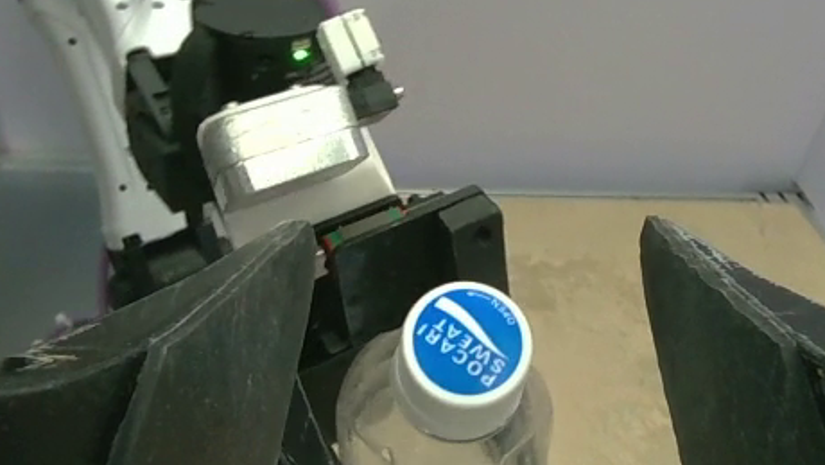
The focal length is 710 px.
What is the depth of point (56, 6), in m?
0.48
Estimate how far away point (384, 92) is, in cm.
21.8
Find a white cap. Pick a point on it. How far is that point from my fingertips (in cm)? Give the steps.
Where the fingertips would meet: at (475, 234), depth ≈ 14.9 cm
White cap: at (461, 363), depth ≈ 14.9 cm
Ahead = object depth - fingertip depth = 14.9 - 14.9 = 0.0 cm
Right of the fingertips ≈ -0.3 cm
Down from the fingertips ≈ 2.7 cm
Total distance = sqrt(ahead^2 + right^2 + down^2) = sqrt(0.0^2 + (-0.3)^2 + 2.7^2) = 2.7 cm
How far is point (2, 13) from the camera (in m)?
0.71
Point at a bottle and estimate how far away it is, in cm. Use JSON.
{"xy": [442, 403], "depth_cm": 14.6}
